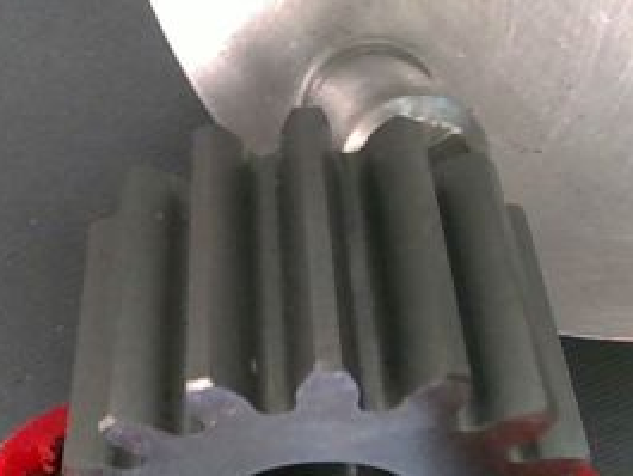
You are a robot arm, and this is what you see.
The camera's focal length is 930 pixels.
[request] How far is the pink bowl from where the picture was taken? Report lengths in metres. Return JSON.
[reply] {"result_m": null}
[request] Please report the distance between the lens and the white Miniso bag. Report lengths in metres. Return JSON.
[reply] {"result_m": null}
